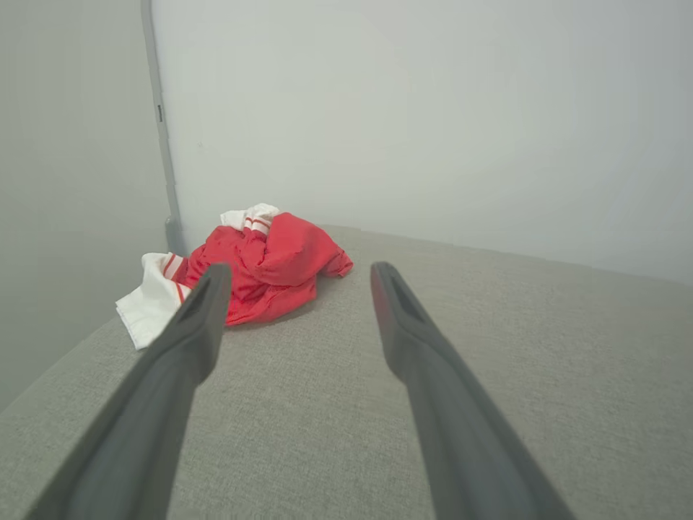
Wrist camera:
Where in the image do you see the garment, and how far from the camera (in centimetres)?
(271, 267), 32.4 cm
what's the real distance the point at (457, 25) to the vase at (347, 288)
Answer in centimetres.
Not in view
